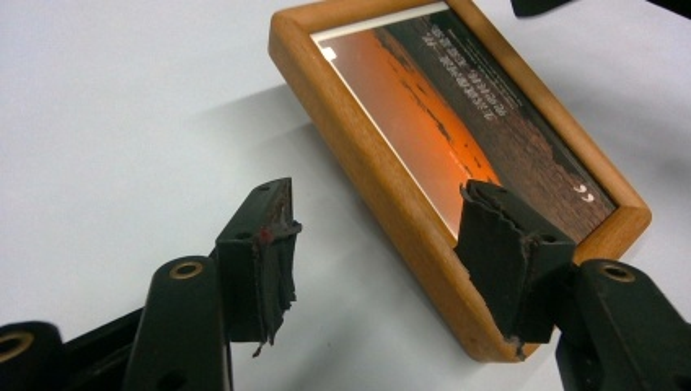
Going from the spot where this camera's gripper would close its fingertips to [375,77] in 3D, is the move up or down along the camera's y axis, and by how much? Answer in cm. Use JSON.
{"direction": "up", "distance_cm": 5.8}

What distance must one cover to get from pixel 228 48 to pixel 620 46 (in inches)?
13.43

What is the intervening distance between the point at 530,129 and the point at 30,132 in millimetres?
246

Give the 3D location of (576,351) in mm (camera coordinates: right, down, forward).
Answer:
(45, 30, 68)

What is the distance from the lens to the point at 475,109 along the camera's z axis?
0.540ft

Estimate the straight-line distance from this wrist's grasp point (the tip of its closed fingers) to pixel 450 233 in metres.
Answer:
0.034

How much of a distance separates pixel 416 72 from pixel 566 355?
5.11 inches

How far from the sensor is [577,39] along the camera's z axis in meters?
0.315

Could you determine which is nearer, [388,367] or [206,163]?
[388,367]

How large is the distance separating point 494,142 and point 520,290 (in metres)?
0.100

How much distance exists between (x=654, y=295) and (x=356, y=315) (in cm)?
9.6

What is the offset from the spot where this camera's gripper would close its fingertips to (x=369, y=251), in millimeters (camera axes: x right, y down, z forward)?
(1, 19, 44)

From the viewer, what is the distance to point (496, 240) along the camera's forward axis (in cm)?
8.4

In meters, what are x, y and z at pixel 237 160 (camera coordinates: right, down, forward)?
(-0.054, -0.017, 0.179)

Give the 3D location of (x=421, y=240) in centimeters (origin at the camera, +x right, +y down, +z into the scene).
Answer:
(2.8, 1.6, 12.5)

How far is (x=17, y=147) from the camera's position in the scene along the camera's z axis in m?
0.167

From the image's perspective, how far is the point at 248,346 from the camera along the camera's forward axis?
0.127 meters

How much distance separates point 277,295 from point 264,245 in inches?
0.64

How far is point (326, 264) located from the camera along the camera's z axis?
150 millimetres

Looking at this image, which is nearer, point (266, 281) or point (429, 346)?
point (266, 281)

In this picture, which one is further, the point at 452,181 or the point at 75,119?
the point at 75,119

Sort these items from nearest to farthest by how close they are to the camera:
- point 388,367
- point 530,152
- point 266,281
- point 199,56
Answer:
point 266,281
point 388,367
point 530,152
point 199,56

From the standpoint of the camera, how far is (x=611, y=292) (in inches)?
2.44

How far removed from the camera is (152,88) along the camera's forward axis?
203mm

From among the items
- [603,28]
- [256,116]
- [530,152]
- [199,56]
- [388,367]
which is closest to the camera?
[388,367]

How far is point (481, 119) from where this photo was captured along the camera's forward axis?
0.163 m

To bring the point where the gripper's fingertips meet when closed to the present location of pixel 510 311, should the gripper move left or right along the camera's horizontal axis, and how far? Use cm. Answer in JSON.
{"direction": "right", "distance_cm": 2.7}
